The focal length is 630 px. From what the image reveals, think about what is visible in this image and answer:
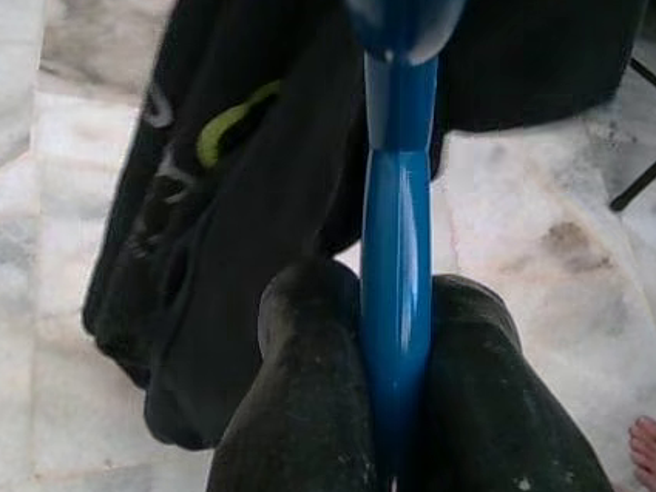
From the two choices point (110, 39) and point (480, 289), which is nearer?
point (480, 289)

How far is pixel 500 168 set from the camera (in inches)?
42.70

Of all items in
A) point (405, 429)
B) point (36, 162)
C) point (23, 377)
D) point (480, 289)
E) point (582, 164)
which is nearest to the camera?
point (405, 429)

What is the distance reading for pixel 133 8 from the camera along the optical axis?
107.6 cm

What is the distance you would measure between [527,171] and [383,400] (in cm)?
109.2

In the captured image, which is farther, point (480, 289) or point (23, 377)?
point (23, 377)

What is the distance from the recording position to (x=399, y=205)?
0.249ft

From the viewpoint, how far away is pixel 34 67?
97.9 centimetres

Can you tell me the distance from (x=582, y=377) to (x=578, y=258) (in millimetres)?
211

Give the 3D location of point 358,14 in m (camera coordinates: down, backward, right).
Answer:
(-0.026, -0.070, 0.003)

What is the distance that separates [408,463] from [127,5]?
45.34 inches

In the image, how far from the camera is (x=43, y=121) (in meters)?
0.937

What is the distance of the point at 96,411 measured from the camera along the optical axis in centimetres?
76.3

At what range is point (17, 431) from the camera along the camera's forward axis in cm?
73.5

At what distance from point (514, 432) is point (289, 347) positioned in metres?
0.026

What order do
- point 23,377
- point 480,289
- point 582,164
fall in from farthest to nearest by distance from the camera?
point 582,164 → point 23,377 → point 480,289

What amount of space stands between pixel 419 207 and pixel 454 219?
958mm

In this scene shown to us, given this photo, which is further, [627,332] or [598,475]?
[627,332]

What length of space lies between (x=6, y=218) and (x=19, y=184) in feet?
0.184

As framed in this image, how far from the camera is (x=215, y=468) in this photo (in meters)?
0.073

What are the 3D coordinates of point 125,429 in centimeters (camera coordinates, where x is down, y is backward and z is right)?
(22.6, -76.0, -24.8)

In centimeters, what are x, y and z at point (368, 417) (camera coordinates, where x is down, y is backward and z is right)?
(1.7, -6.3, 0.4)

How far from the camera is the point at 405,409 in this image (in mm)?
70
